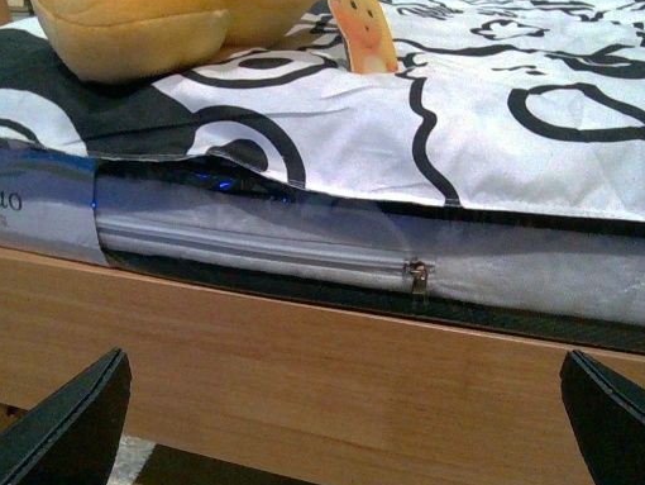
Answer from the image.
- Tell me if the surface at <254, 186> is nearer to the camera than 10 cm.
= No.
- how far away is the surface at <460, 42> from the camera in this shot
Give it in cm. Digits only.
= 39.8
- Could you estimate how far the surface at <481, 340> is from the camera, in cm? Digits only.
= 28.2
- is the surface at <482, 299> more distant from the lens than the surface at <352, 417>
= No.
